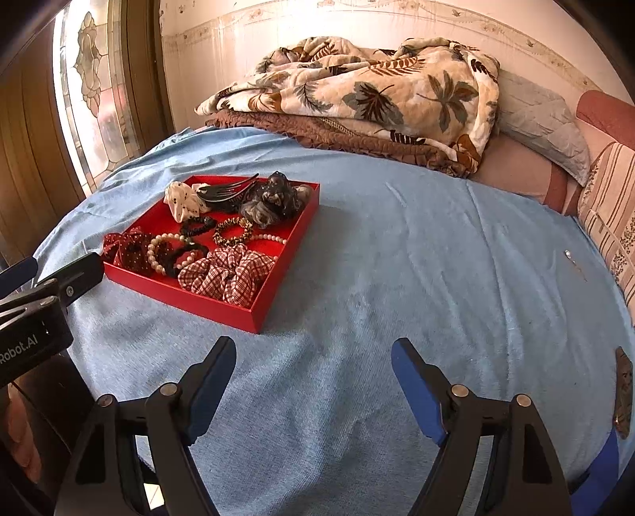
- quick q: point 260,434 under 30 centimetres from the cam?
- yes
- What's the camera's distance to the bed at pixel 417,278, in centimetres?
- 26.0 centimetres
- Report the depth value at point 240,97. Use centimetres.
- 57.8 centimetres
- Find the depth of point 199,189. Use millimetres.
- 331 millimetres
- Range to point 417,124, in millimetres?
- 446 millimetres
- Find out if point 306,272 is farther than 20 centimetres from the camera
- yes
